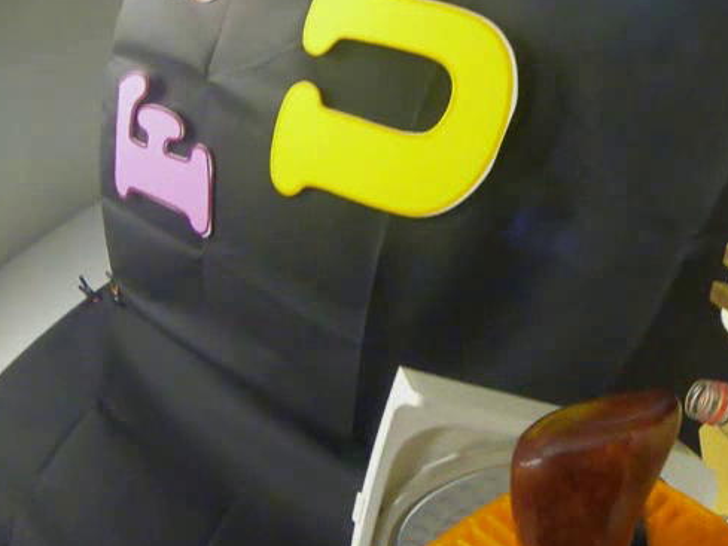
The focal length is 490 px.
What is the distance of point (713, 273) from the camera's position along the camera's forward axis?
16.44 inches

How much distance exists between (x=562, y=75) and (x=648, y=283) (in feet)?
0.923

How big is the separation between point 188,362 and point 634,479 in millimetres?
973

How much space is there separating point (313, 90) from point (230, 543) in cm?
86.8

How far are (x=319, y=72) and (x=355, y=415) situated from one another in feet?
1.927

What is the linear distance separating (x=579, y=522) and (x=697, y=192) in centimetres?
46.8

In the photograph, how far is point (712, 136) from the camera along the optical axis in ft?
1.190

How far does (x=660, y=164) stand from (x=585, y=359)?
29.2 centimetres

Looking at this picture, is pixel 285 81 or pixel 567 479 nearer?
pixel 567 479

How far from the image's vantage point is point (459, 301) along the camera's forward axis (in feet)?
1.959

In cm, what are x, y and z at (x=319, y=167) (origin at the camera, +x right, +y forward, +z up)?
(-6.6, 61.7, 15.1)

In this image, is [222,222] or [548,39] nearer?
[548,39]

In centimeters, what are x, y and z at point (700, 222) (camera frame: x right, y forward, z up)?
(34.3, 40.5, 6.4)

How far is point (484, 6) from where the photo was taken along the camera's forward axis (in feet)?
1.418

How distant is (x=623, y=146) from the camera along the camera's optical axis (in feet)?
1.375

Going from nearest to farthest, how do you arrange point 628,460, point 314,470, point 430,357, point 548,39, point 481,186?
1. point 628,460
2. point 548,39
3. point 481,186
4. point 430,357
5. point 314,470

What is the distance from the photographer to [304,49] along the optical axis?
564mm

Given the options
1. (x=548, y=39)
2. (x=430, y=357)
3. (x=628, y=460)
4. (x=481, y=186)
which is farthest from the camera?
(x=430, y=357)

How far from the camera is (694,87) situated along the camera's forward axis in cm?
35.3

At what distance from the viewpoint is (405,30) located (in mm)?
484

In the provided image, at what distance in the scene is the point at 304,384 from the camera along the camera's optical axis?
0.811m

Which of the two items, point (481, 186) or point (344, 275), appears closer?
point (481, 186)

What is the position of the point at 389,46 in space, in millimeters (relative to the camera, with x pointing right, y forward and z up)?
(4, 506, 291)
